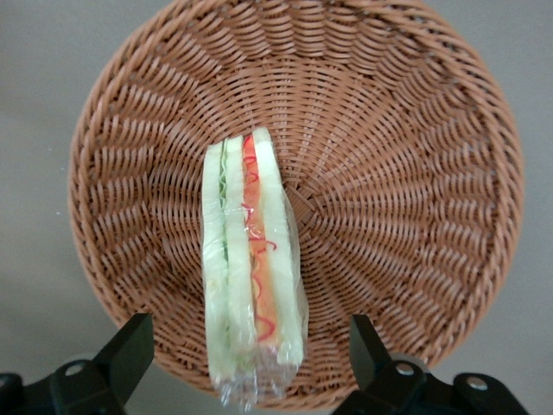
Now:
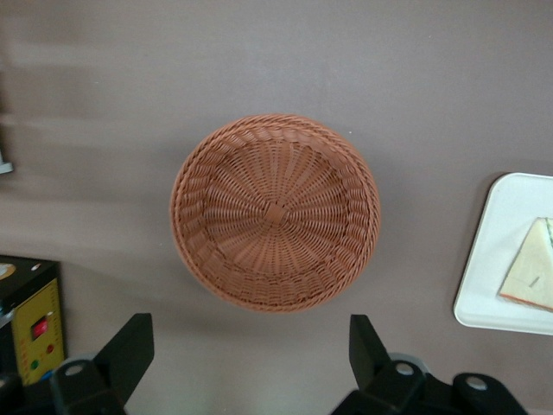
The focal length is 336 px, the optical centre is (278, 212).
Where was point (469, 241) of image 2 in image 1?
out of view
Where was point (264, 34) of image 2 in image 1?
out of view
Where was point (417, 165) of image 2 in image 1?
out of view
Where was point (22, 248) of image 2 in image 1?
out of view
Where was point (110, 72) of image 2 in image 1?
out of view
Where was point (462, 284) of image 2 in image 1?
out of view
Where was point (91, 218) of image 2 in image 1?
out of view
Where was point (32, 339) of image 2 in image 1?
out of view
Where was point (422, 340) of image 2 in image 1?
out of view
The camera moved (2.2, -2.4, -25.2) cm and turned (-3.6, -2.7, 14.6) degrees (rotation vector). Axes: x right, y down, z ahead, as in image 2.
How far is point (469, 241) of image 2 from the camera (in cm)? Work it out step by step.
In image 1: out of view, so can't triangulate
Depth ≈ 53.0 cm
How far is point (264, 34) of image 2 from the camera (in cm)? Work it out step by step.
In image 1: out of view, so can't triangulate
Depth ≈ 44.8 cm
